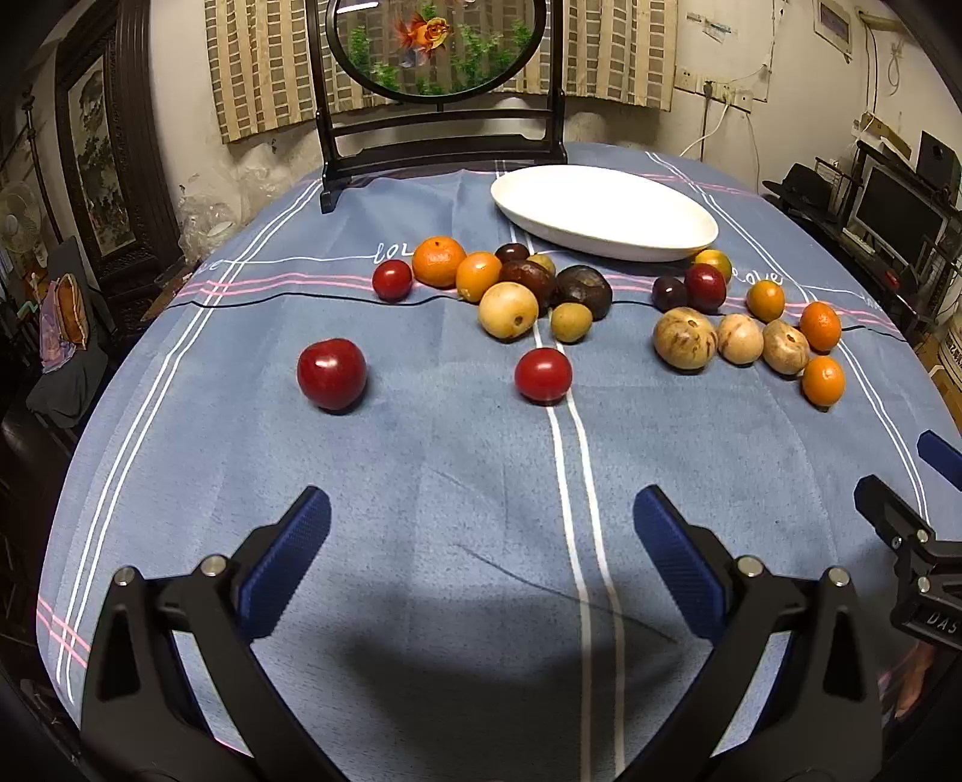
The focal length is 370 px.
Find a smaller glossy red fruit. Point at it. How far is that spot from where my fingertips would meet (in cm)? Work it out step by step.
Where the fingertips would meet: pixel (479, 478), depth ≈ 13.1 cm
Smaller glossy red fruit: pixel (542, 373), depth ≈ 19.6 cm
Ahead = object depth - fingertip depth = 19.6 - 13.1 = 6.5 cm
Right of the fingertips ≈ 3.3 cm
Down from the fingertips ≈ -3.9 cm
Distance = √(ahead² + right² + down²) = √(6.5² + 3.3² + (-3.9)²) = 8.3 cm
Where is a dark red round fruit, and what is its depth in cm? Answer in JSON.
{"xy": [332, 370], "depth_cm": 18.8}
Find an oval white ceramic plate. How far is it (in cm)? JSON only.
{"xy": [606, 213], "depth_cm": 38.5}
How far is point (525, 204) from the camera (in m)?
0.389
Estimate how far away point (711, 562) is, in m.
0.065
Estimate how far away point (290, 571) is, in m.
0.076
